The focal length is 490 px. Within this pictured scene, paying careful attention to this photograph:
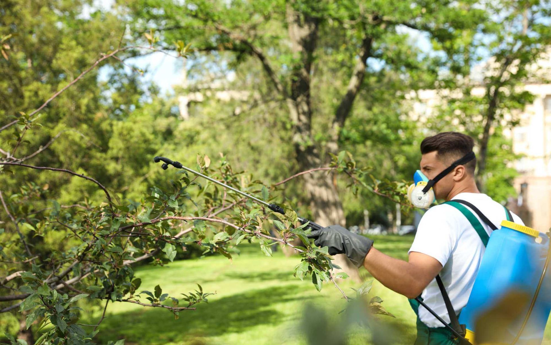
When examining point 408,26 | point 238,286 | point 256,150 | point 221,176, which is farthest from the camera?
point 256,150

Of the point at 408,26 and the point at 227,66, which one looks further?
the point at 227,66

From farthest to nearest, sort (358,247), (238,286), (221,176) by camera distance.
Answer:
(238,286) → (221,176) → (358,247)

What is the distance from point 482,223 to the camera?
197 centimetres

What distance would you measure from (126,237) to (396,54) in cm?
895

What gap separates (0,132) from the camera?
4.97m

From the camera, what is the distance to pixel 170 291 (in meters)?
10.9

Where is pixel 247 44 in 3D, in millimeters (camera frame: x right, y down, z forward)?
(-573, -2619, 10094)

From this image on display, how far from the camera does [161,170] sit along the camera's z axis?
9.34m

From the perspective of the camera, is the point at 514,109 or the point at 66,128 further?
the point at 514,109

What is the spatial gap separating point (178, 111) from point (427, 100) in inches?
627

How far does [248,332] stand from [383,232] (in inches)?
1841

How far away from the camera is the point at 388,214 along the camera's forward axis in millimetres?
48531

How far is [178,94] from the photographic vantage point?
14672 millimetres

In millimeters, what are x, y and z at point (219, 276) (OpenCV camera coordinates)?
(-1594, 2939, 14000)

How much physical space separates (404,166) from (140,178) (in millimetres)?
19616

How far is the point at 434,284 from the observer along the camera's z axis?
2047 millimetres

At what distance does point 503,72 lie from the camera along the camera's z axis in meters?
12.4

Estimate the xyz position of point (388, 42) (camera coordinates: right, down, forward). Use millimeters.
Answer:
(2373, -2724, 10383)

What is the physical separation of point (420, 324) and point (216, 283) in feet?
36.2

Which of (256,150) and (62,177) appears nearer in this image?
(62,177)

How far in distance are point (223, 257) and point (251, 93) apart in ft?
22.4

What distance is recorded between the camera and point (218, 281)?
42.0 ft
